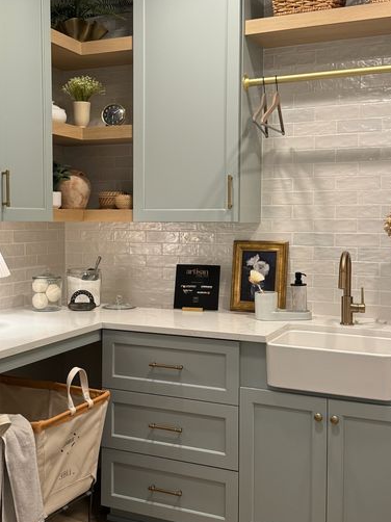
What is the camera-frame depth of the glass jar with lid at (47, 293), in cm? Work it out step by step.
Opposite edges: (47, 275), (47, 310)
Actual size across the view ≈ 17.1 cm
Size in the image = 310 − 275 = 35 px
Focal length ≈ 680 px
Depth = focal length × actual size / size in the image = 680 × 17.1 / 35 = 332.2 cm
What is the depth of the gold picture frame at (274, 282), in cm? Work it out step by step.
Opposite edges: (253, 240), (253, 312)
Actual size across the view ≈ 34.6 cm
Size in the image = 312 − 240 = 72 px
Depth = focal length × actual size / size in the image = 680 × 34.6 / 72 = 326.8 cm
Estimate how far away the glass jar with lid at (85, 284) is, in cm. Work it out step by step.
Opposite edges: (83, 268), (83, 302)
Actual size across the view ≈ 16.5 cm
Size in the image = 302 − 268 = 34 px
Depth = focal length × actual size / size in the image = 680 × 16.5 / 34 = 330.0 cm
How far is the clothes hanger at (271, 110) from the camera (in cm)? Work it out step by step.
Opposite edges: (275, 76), (283, 135)
Actual size across the view ≈ 25.5 cm
Size in the image = √((283 − 275)² + (135 − 76)²) = 60 px
Depth = focal length × actual size / size in the image = 680 × 25.5 / 60 = 289.0 cm
